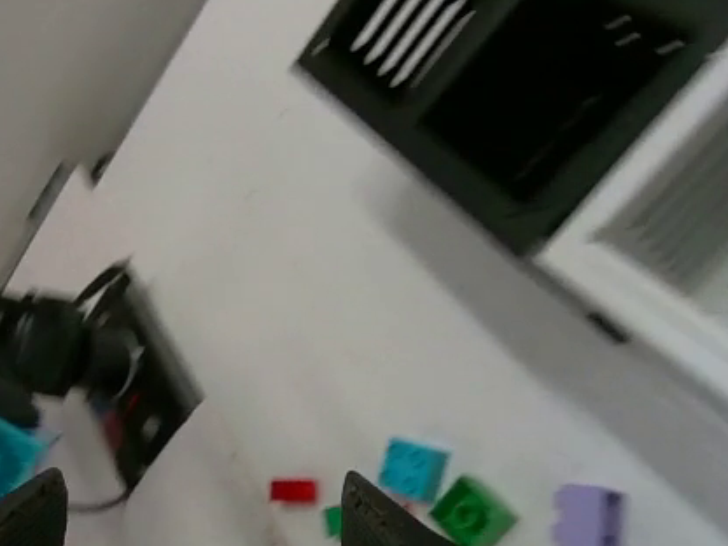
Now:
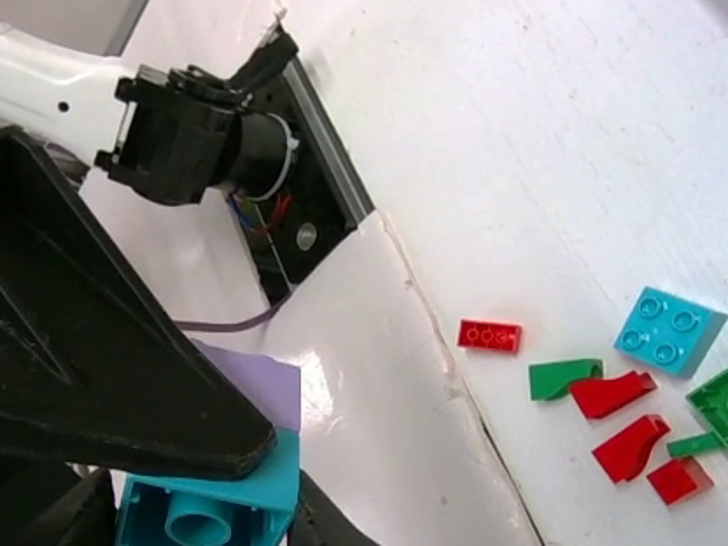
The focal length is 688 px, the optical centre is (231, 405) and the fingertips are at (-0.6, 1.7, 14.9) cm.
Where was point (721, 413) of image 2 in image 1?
[451, 524]
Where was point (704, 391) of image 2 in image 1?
[437, 508]
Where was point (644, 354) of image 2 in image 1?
[395, 486]
